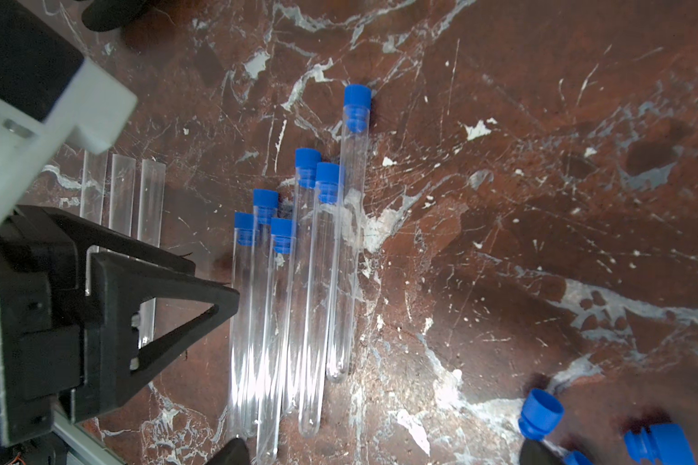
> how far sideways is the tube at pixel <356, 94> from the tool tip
15 mm to the left.
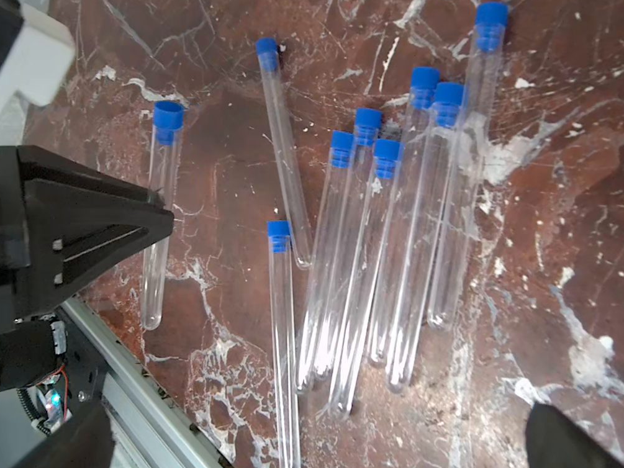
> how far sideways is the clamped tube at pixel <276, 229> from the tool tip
28 mm to the left.
